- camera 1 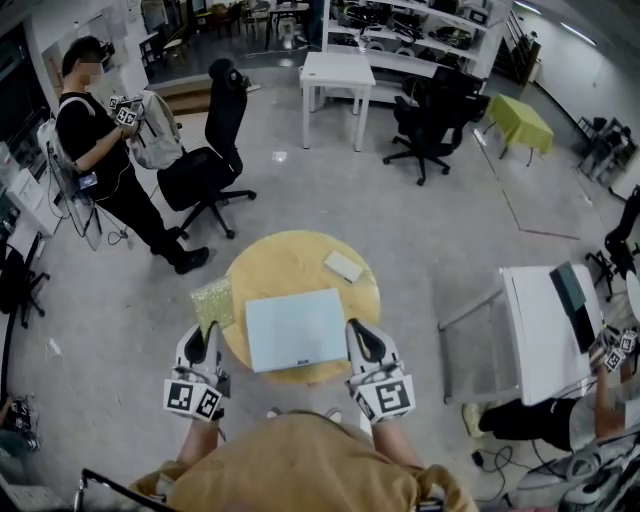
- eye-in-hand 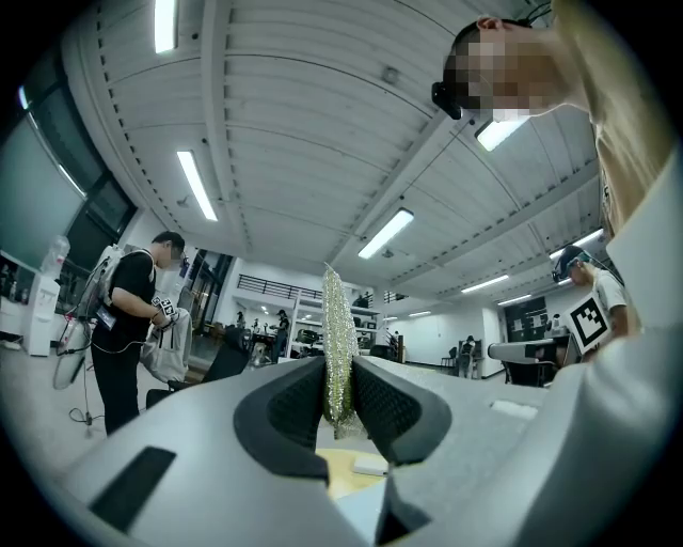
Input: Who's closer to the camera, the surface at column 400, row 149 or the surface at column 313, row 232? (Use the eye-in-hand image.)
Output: surface at column 400, row 149
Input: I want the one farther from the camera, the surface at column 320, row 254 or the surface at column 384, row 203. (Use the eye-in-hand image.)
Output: surface at column 320, row 254
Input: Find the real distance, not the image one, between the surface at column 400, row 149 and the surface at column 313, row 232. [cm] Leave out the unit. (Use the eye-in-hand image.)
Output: 193
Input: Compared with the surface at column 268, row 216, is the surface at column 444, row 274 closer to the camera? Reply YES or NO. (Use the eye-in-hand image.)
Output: NO
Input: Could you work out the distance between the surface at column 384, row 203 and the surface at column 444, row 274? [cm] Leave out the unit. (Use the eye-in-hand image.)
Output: 297
